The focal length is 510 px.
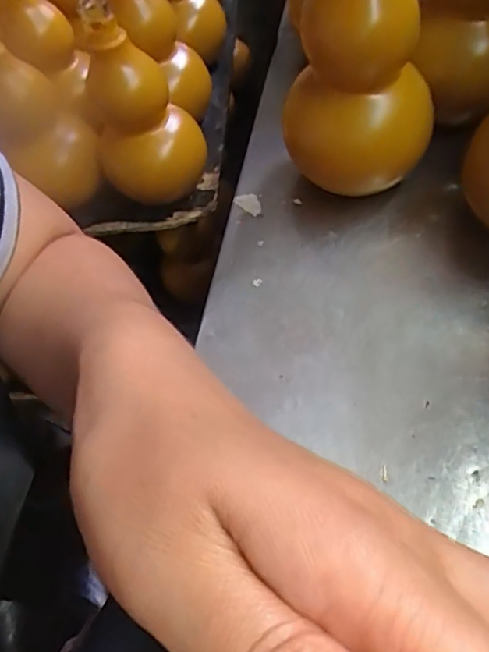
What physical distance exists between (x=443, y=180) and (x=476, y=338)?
0.374ft

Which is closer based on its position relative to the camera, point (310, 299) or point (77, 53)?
point (310, 299)

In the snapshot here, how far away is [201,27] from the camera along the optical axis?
0.642 metres

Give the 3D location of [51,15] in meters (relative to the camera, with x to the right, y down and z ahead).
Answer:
(-0.183, -0.297, 0.543)

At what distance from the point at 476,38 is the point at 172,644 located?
1.197ft

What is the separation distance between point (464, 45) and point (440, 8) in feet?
0.102

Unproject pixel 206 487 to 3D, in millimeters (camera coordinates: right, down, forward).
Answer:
(-7, 31, 96)

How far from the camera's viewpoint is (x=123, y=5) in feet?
1.690

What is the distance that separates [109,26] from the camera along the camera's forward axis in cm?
43.4

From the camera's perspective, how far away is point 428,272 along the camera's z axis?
1.151 feet

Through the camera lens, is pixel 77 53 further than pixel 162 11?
Yes

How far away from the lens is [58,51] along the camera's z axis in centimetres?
57.5

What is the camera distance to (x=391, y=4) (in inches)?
12.46

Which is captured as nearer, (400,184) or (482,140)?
(482,140)

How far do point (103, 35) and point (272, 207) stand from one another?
0.198 m

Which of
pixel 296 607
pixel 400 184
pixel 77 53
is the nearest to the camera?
pixel 296 607

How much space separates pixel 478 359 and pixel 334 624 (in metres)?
0.260

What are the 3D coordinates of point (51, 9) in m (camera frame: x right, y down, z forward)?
(-0.182, -0.301, 0.541)

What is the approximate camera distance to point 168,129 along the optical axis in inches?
20.03

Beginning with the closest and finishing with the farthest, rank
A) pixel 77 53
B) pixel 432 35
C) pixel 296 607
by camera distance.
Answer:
pixel 296 607, pixel 432 35, pixel 77 53

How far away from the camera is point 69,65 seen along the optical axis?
1.909 ft

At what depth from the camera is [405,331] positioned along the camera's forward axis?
33.2 cm

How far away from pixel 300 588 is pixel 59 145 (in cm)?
54.0
